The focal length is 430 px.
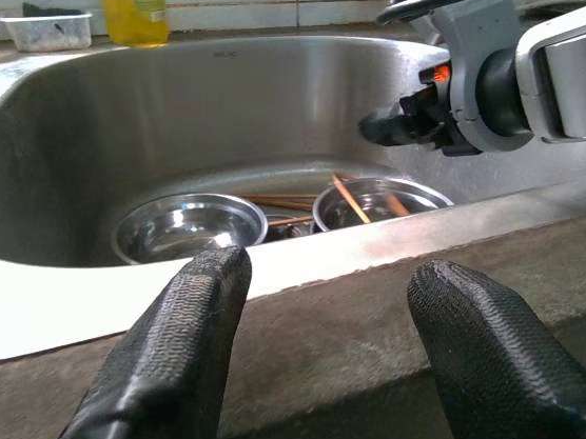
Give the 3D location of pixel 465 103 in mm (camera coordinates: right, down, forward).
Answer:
(92, -62, 224)

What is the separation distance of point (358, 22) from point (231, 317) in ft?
2.070

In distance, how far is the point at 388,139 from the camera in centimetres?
28.7

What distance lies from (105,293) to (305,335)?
0.058 meters

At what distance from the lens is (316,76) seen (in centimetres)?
56.4

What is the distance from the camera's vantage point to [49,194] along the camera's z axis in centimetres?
35.0

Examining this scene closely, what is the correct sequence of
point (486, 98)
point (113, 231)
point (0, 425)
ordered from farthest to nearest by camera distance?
point (113, 231) → point (486, 98) → point (0, 425)

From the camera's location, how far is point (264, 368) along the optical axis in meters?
0.100

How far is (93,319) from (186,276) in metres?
0.045

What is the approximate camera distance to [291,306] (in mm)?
119

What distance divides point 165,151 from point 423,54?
33.6 cm

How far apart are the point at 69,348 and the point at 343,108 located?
0.522 meters

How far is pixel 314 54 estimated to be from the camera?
0.554 metres

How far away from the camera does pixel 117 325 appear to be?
110 mm

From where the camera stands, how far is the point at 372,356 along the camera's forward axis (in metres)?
0.103

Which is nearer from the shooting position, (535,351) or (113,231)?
(535,351)

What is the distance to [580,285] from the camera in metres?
0.126

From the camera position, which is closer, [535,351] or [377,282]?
[535,351]

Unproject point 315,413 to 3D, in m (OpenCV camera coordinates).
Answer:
(0.005, 0.043, 0.094)

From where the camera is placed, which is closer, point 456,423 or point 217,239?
point 456,423

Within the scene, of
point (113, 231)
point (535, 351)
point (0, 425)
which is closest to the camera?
point (535, 351)

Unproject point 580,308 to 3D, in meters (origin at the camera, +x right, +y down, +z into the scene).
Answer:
(0.081, 0.025, 0.118)

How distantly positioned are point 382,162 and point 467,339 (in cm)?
52.8
